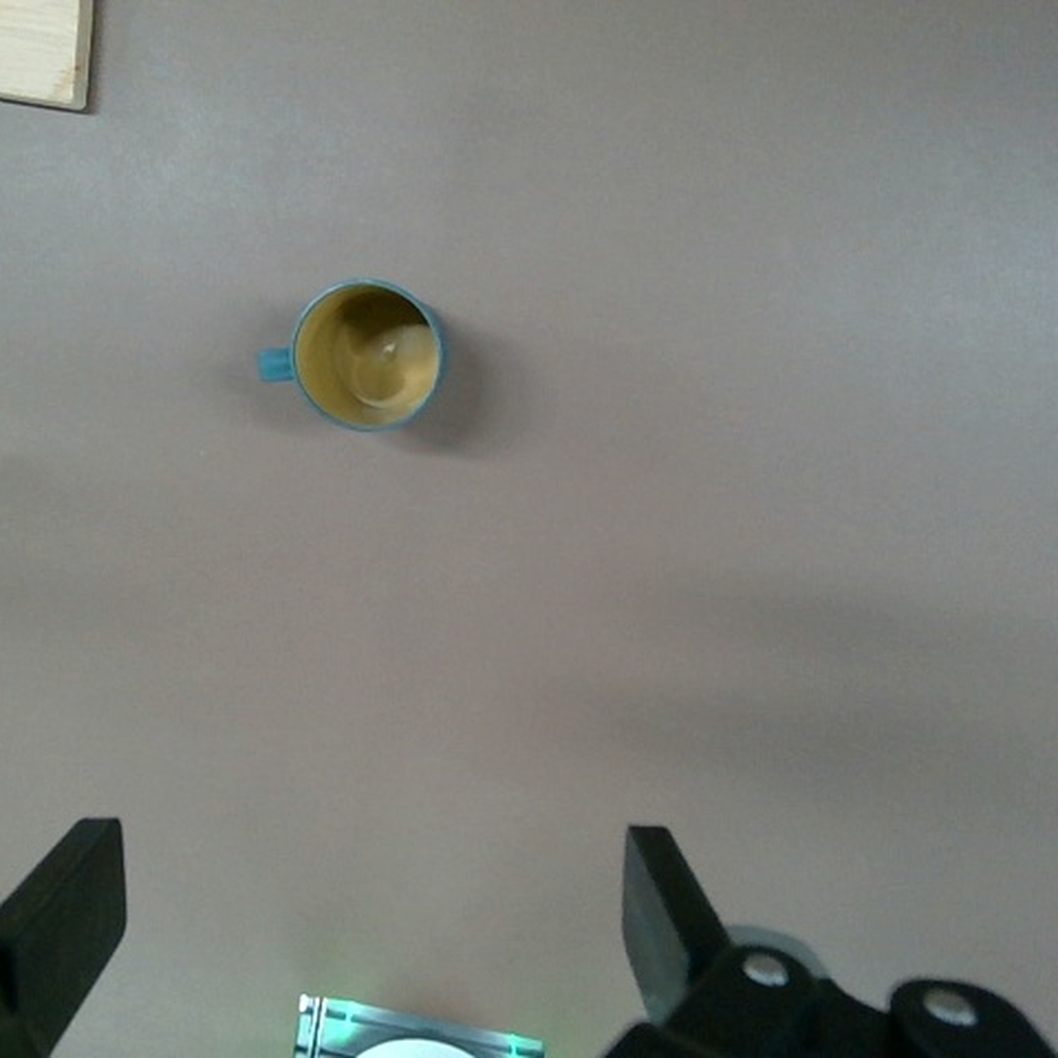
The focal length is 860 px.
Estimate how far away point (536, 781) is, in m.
0.614
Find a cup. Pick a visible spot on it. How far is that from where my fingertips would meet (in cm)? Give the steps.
Where the fingertips would meet: pixel (381, 843), depth: about 16.4 cm
Cup: pixel (366, 353), depth: about 55.3 cm
Ahead = object depth - fingertip depth = 55.3 - 16.4 = 38.9 cm
Right of the fingertips: about -3.5 cm
Down from the fingertips: about -17.6 cm
Total distance = sqrt(ahead^2 + right^2 + down^2) = sqrt(38.9^2 + (-3.5)^2 + (-17.6)^2) = 42.8 cm
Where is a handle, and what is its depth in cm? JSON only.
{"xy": [272, 362], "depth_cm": 54.6}
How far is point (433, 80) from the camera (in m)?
0.516
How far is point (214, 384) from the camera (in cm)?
57.0
